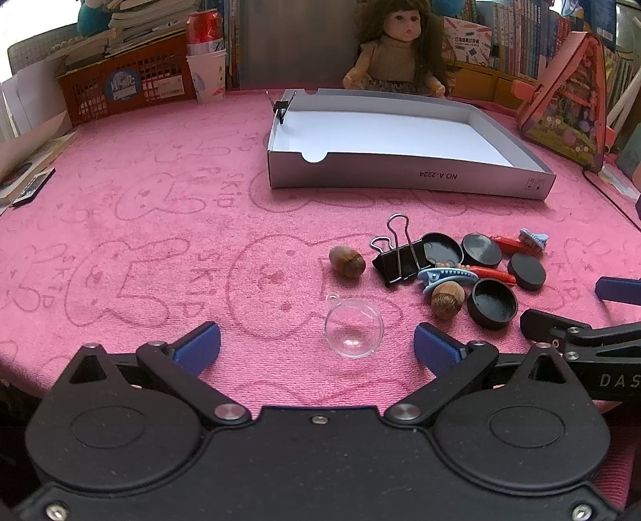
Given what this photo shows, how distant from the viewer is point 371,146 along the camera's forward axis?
317 millimetres

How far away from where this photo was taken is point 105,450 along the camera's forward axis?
0.038 meters

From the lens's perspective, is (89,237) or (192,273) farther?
(89,237)

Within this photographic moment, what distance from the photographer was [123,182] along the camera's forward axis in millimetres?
270

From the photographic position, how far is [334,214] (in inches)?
8.97

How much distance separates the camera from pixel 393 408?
61mm

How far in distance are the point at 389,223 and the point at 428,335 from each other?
0.114m

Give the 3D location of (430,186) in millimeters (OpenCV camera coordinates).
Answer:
(100, -60, 252)

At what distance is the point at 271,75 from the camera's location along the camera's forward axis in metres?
0.501

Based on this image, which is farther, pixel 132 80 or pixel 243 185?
pixel 132 80

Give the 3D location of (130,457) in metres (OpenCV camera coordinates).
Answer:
(-0.036, 0.039, 0.038)

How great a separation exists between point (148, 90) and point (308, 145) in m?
0.455

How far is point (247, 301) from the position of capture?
17.0cm

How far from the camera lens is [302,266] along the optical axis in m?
0.190

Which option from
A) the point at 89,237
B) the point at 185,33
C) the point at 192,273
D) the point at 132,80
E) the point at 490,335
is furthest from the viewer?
the point at 132,80

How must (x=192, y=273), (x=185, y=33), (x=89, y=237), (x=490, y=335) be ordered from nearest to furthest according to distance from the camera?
(x=490, y=335)
(x=192, y=273)
(x=89, y=237)
(x=185, y=33)

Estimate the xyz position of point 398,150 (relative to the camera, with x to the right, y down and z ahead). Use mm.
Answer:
(87, -116, 313)

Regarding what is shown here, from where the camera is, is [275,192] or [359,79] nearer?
[275,192]

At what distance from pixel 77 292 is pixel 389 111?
0.445m

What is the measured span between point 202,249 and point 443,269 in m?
0.160

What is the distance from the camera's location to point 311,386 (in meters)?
0.136

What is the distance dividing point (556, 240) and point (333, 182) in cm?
22.0

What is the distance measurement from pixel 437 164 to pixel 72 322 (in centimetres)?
31.0
